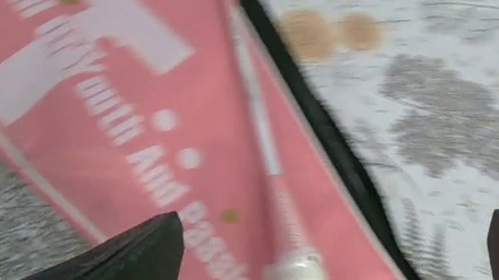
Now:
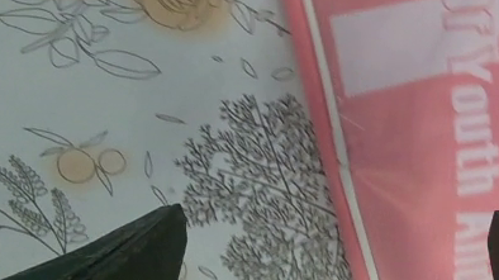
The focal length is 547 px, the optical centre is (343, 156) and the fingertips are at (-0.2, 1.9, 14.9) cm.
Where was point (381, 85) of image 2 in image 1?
[27, 107]
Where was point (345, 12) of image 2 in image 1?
out of view
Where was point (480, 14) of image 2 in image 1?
[71, 35]
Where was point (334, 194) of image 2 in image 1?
[32, 187]
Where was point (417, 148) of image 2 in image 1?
[69, 130]
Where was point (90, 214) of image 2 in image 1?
out of view
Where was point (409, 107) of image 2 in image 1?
[50, 110]
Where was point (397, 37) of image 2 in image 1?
[20, 75]
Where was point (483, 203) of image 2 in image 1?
[142, 142]
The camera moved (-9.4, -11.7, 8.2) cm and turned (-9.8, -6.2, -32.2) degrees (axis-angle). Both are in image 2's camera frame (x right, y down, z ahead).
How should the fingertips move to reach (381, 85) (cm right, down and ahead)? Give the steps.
Match in image 1: (27, 107)
Lens distortion: small
Without the rotation = (27, 107) rotated by (9.8, 6.2, 32.2) degrees = (183, -128)
Shift in y = -128 - 85 = -213 px
Pixels from centre = -128 - 156 = -284 px
Depth = (focal length × move down - pixels from centre × move ahead) / shift = (547 × (-11.7) - (-284) × 8.2) / (-213) = (-6399.9 - (-2328.8)) / (-213) = -4071.1 / (-213) = 19.1 cm
Right of the camera = (x - centre x) × depth / focal length = (381 - 343) × 19.1 / 547 = 1.3 cm
Down from the camera = (y - centre y) × depth / focal length = (85 - 156) × 19.1 / 547 = -2.5 cm
Offset = (right, down, depth) - fingertips = (1.3, -2.5, 19.1) - (-0.2, 1.9, 14.9) = (1.5, -4.4, 4.2) cm
Would the fingertips close on that exact spot? no
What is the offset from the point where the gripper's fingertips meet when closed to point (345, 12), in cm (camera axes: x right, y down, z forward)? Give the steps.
Match in image 1: out of view, so can't triangulate
Depth by eye ≈ 18.4 cm
Right of the camera = (x - centre x) × depth / focal length = (345 - 343) × 18.4 / 547 = 0.1 cm
Down from the camera = (y - centre y) × depth / focal length = (12 - 156) × 18.4 / 547 = -4.8 cm
Offset = (right, down, depth) - fingertips = (0.1, -4.8, 18.4) - (-0.2, 1.9, 14.9) = (0.3, -6.7, 3.5) cm
Would the fingertips close on that exact spot? no
